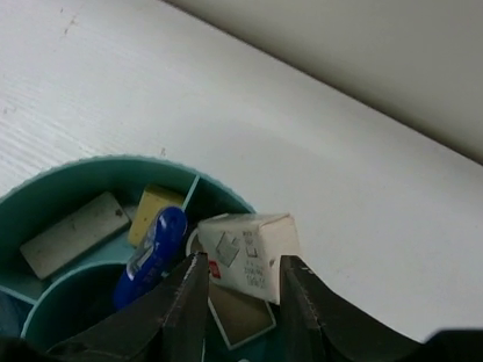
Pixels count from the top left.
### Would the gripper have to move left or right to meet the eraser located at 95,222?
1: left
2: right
1

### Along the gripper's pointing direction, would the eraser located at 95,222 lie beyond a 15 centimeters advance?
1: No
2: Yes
1

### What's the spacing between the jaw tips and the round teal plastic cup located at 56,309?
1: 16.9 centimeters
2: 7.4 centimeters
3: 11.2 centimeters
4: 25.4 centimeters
2

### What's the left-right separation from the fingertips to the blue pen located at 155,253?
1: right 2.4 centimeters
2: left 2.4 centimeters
2

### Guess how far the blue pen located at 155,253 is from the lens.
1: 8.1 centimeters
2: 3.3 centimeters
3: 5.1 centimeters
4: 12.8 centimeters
4

